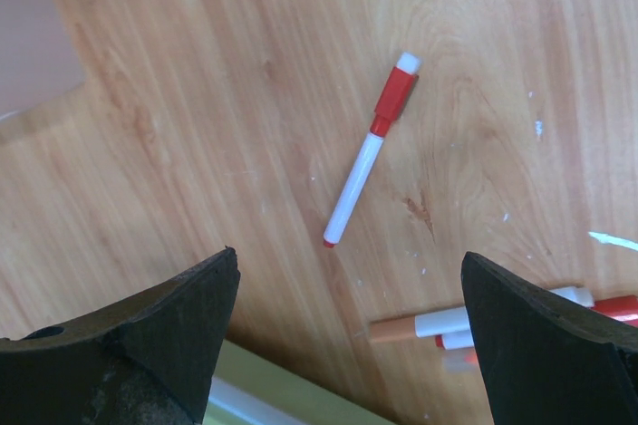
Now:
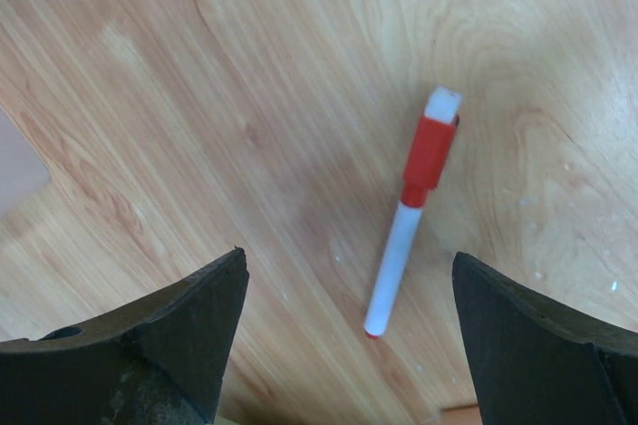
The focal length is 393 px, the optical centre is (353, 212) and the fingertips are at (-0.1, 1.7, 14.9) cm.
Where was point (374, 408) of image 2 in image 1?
[316, 320]
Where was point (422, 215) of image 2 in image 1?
[382, 145]
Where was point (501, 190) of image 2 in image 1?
[439, 135]
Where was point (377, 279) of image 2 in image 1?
[339, 199]
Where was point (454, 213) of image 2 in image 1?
[405, 148]
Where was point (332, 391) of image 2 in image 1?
[283, 302]
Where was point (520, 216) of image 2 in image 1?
[449, 156]
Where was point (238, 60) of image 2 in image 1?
[272, 11]
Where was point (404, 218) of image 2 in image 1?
[369, 143]
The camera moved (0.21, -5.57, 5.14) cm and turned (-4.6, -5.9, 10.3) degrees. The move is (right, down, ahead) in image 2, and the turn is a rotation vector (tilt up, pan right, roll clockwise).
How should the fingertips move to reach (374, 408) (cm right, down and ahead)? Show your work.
Same point in image 1: (316, 320)
Lens distortion: small
Corrected for the turn = (316, 320) rotated by (4.6, 5.9, -10.3) degrees = (373, 288)
Parallax in y = 288 - 408 = -120 px
Pixels from centre = 288 - 212 = 76 px
Depth = (focal length * move down - pixels from centre * move ahead) / parallax = (393 * (-5.57) - 76 * 5.14) / (-120) = (-2189.01 - 390.64) / (-120) = -2579.65 / (-120) = 21.5 cm
Right of the camera = (x - centre x) * depth / focal length = (374 - 353) * 21.5 / 393 = 1.1 cm
Down from the camera = (y - centre y) * depth / focal length = (408 - 212) * 21.5 / 393 = 10.7 cm
Offset = (right, down, depth) - fingertips = (1.1, 10.7, 21.5) - (-0.1, 1.7, 14.9) = (1.2, 9.0, 6.6) cm
Between the fingers? no
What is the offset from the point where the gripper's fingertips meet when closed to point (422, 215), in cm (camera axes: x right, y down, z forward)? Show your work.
Same point in image 1: (382, 145)
Lens distortion: small
Corrected for the turn = (382, 145) rotated by (4.6, 5.9, -10.3) degrees = (408, 103)
Parallax in y = 103 - 215 = -112 px
Pixels from centre = 103 - 212 = -109 px
Depth = (focal length * move down - pixels from centre * move ahead) / parallax = (393 * (-5.57) - (-109) * 5.14) / (-112) = (-2189.01 - (-560.26)) / (-112) = -1628.75 / (-112) = 14.5 cm
Right of the camera = (x - centre x) * depth / focal length = (422 - 353) * 14.5 / 393 = 2.5 cm
Down from the camera = (y - centre y) * depth / focal length = (215 - 212) * 14.5 / 393 = 0.1 cm
Offset = (right, down, depth) - fingertips = (2.5, 0.1, 14.5) - (-0.1, 1.7, 14.9) = (2.6, -1.6, -0.4) cm
Between the fingers? maybe
